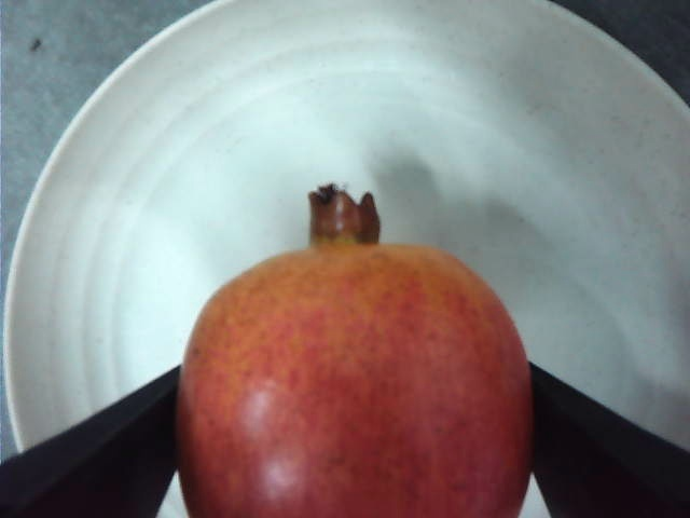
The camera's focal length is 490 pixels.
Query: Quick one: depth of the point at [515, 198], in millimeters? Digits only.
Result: 135
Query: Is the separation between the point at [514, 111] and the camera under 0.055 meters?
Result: No.
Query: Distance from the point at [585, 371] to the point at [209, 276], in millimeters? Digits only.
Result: 113
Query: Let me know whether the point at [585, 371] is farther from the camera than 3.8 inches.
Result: Yes.
